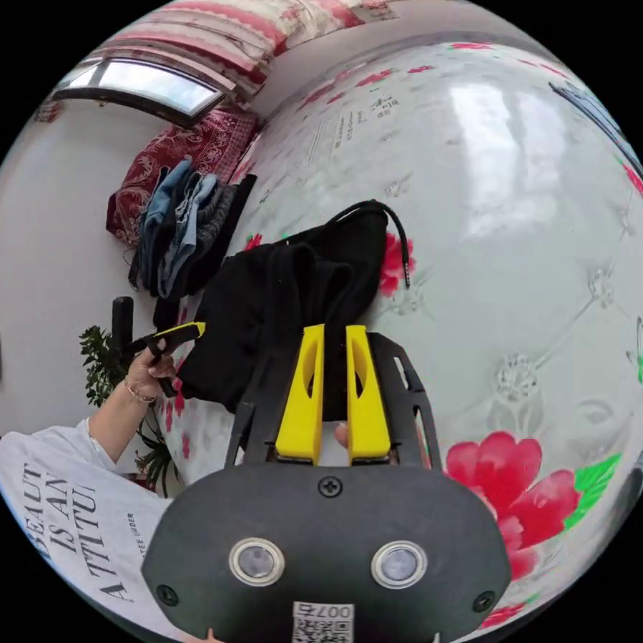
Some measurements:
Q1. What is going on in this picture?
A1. A person is using grippers with yellow jaws to handle a black garment on a glossy, flower-patterned surface, with a stack of clothes nearby.

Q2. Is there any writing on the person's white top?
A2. Yes, there is dark lettering printed on it.

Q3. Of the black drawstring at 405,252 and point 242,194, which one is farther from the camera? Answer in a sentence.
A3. For point 242,194 versus the black drawstring at 405,252, the deeper object is point 242,194.

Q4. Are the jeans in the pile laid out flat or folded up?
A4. folded up

